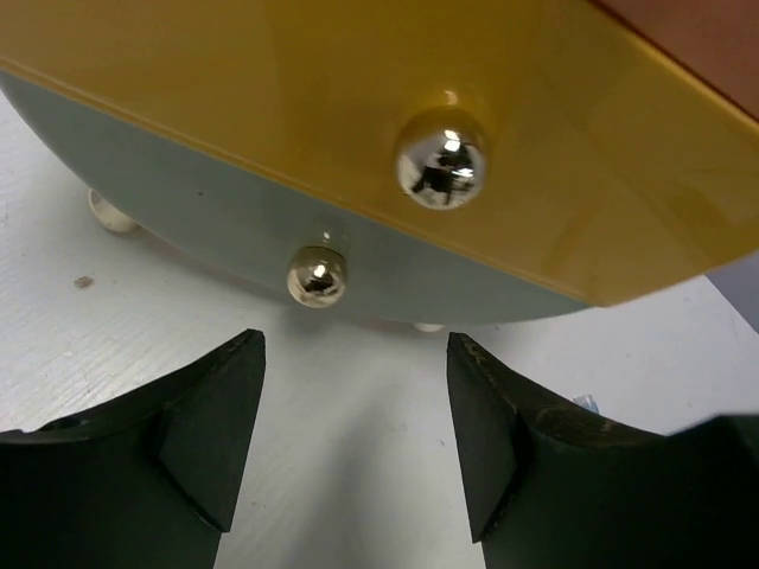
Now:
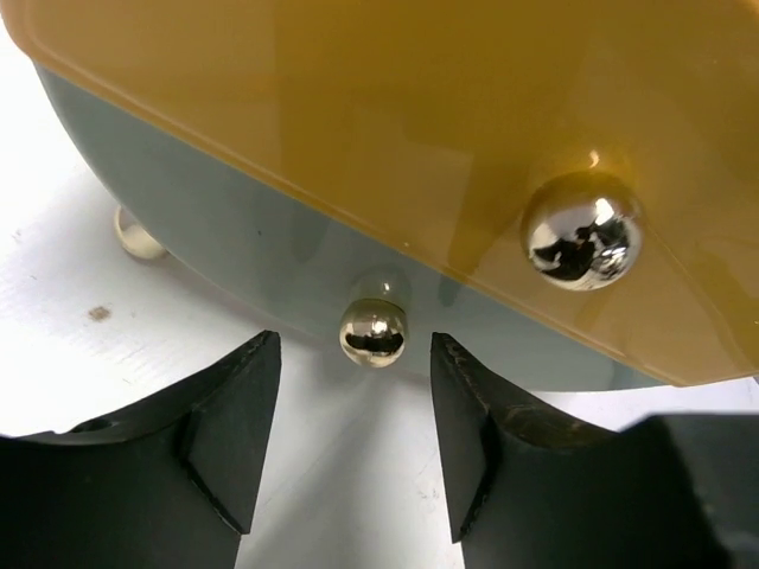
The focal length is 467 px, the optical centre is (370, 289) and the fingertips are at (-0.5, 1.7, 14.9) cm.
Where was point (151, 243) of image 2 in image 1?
[123, 218]
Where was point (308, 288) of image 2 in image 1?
[255, 242]
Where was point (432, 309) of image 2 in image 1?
[369, 254]
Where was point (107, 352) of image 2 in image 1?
[93, 315]
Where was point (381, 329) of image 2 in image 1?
[321, 273]
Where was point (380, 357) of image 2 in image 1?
[323, 297]
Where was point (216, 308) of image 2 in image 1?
[188, 271]
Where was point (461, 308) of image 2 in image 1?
[389, 250]
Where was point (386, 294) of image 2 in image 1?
[326, 242]
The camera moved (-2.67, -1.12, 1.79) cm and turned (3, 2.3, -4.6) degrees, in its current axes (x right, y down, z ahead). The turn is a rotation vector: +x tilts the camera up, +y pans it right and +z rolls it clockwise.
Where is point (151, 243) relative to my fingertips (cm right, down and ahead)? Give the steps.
Same point in image 1: (123, 218)
Lens distortion: small
Without the rotation = (123, 218) rotated by (-3, -2.3, 4.6) degrees = (106, 221)
Shift in x = 106 - 151 = -45 px
Pixels from centre = 106 - 370 = -264 px
Depth = (focal length · move right - pixels from centre · move ahead) / shift = (467 · (-2.67) - (-264) · 1.79) / (-45) = (-1246.89 - (-472.56)) / (-45) = -774.33 / (-45) = 17.2 cm
Right of the camera = (x - centre x) · depth / focal length = (151 - 370) · 17.2 / 467 = -8.1 cm
Down from the camera = (y - centre y) · depth / focal length = (243 - 289) · 17.2 / 467 = -1.7 cm
Offset = (right, down, depth) - fingertips = (-8.1, -1.7, 17.2) - (-0.5, 1.7, 14.9) = (-7.6, -3.4, 2.3) cm
Between the fingers? no
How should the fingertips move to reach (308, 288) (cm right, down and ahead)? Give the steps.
Same point in image 1: (255, 242)
Lens distortion: small
Without the rotation = (255, 242) rotated by (-3, -2.3, 4.6) degrees = (239, 256)
Shift in x = 239 - 308 = -69 px
Pixels from centre = 239 - 370 = -131 px
Depth = (focal length · move right - pixels from centre · move ahead) / shift = (467 · (-2.67) - (-131) · 1.79) / (-69) = (-1246.89 - (-234.49)) / (-69) = -1012.4 / (-69) = 14.7 cm
Right of the camera = (x - centre x) · depth / focal length = (308 - 370) · 14.7 / 467 = -2.0 cm
Down from the camera = (y - centre y) · depth / focal length = (288 - 289) · 14.7 / 467 = 0.0 cm
Offset = (right, down, depth) - fingertips = (-2.0, 0.0, 14.7) - (-0.5, 1.7, 14.9) = (-1.5, -1.7, -0.2) cm
Between the fingers? maybe
